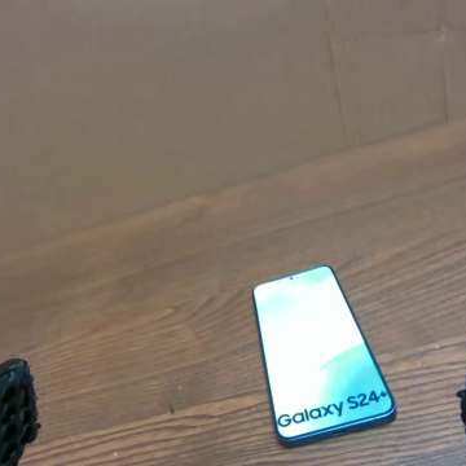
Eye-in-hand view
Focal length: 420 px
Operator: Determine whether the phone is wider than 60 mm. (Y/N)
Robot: Y
